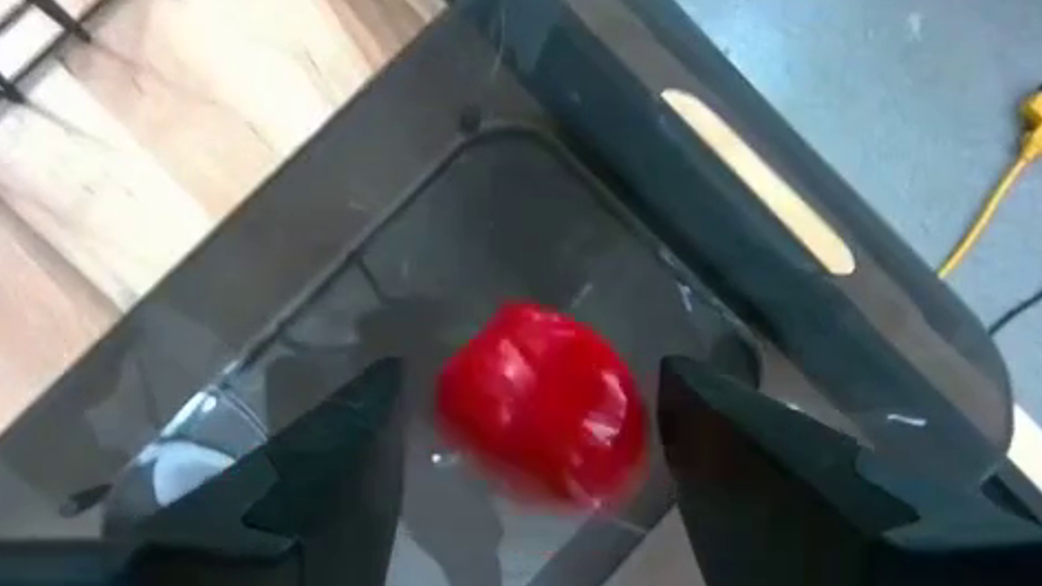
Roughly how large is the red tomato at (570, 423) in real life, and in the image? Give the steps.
True span ≈ 2.9 cm
Edge pixels: (469, 342), (634, 474)
Apparent span = √((634 - 469)² + (474 - 342)²) = 211 px
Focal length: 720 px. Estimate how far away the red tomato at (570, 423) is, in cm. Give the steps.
Depth = focal length · true span / apparent span = 720 · 2.9 / 211 = 9.9 cm
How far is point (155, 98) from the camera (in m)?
0.21
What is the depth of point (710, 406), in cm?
8.7
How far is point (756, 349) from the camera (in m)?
0.21
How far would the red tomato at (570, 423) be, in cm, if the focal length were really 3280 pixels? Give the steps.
Depth = focal length · true span / apparent span = 3280 · 2.9 / 211 = 45.1 cm
